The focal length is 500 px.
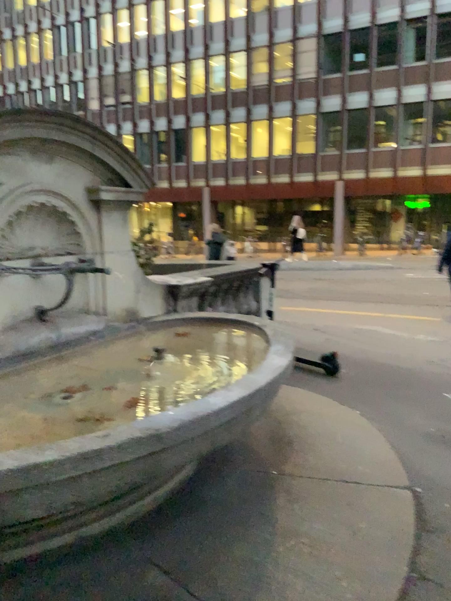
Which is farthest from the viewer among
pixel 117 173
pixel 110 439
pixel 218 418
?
pixel 117 173

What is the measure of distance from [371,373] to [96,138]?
3.39m

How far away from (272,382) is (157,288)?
188 centimetres

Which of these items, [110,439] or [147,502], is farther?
[147,502]

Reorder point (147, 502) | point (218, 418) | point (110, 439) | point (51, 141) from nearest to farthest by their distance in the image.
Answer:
point (110, 439)
point (218, 418)
point (147, 502)
point (51, 141)

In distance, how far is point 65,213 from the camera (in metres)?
3.32

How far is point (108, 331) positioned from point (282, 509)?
5.70 ft

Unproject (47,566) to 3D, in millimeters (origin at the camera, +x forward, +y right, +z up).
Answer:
(2293, -813, -1245)

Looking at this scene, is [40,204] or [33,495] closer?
[33,495]

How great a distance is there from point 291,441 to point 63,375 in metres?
1.64

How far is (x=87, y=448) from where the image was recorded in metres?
1.82

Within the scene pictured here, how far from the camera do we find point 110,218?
362 cm

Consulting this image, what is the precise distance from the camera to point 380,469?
3143 millimetres

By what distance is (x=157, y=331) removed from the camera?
13.7 ft

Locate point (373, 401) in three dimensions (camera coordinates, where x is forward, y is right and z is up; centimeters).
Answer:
(428, 127, -92)

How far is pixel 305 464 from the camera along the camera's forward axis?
126 inches

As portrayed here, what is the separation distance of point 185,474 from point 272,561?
0.82m

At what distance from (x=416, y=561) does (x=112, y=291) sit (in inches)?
100

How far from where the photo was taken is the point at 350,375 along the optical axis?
16.2 ft

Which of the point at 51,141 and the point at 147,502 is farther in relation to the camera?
the point at 51,141

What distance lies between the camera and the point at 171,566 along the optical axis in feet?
7.53

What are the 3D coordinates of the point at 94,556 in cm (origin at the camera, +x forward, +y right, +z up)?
(236, -61, -123)

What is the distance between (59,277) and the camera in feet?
11.0
